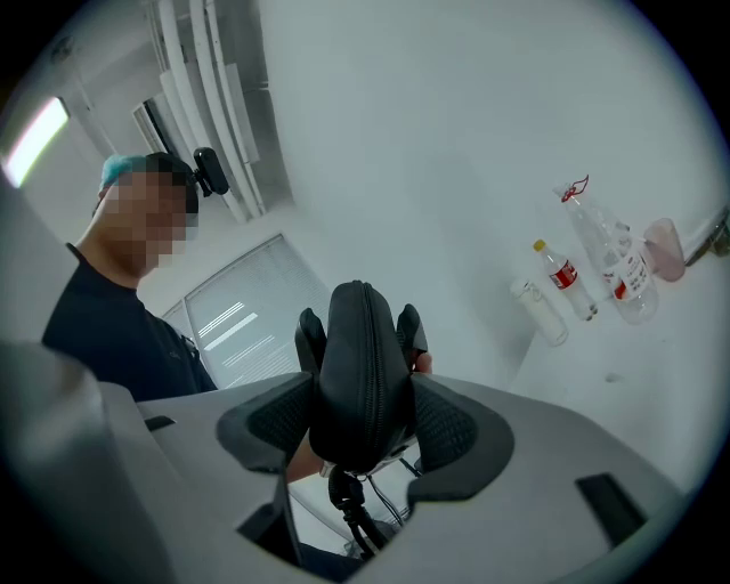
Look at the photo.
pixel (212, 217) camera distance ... 1573 mm.
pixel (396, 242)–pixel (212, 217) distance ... 2196 mm.
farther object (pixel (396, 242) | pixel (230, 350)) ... Pixel (230, 350).
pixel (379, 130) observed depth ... 470 mm.
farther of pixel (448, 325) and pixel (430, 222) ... Pixel (448, 325).
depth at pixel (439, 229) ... 550 mm.
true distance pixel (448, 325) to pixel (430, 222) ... 514 mm.
